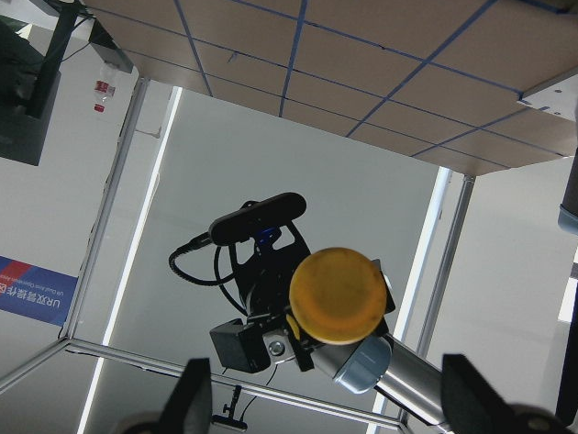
Distance of the surface at (517, 147) from the lens? No need to be exact. Write numbers in words.

one hundred eight centimetres

In the actual world, the surface at (517, 147) is how far from the surface at (394, 115)? No need to be exact. Write numbers in words.

thirty-two centimetres

Given the surface at (313, 287) and the surface at (569, 127), return the one closer to the camera.

the surface at (313, 287)

Depth check: which is nearer the camera, the surface at (335, 286) or the surface at (180, 201)?

the surface at (335, 286)

quick q: the surface at (537, 293) under 400 centimetres from the cam?

yes

what is distance of the surface at (394, 115) to the camera
No need to be exact. Write numbers in words.

one hundred eleven centimetres

